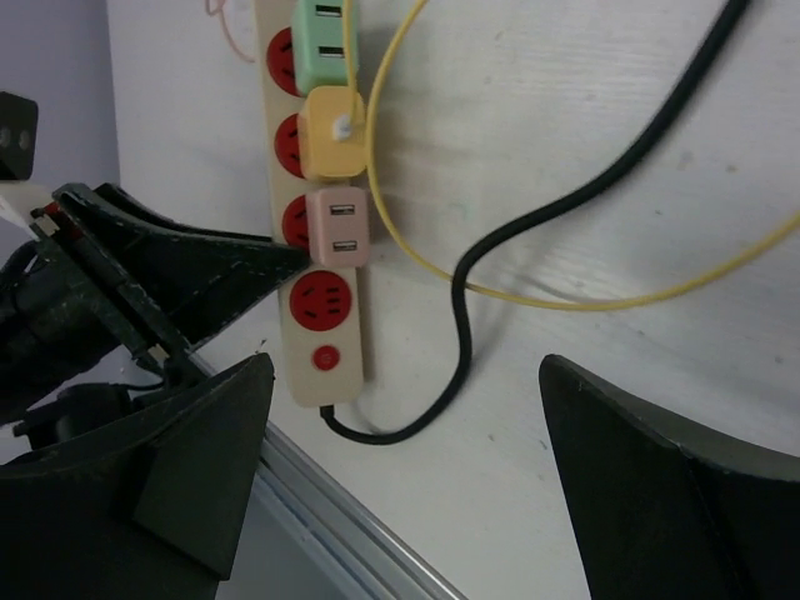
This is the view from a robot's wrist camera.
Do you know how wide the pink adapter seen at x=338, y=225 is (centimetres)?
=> My estimate is 3.1 centimetres.
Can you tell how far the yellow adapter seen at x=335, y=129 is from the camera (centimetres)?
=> Looks like 23.5 centimetres.
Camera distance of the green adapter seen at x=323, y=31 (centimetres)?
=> It's about 22.6 centimetres away.
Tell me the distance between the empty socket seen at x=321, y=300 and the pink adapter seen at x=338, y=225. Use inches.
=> Approximately 2.4 inches.
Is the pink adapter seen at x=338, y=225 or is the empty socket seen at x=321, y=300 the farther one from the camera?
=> The empty socket is more distant.
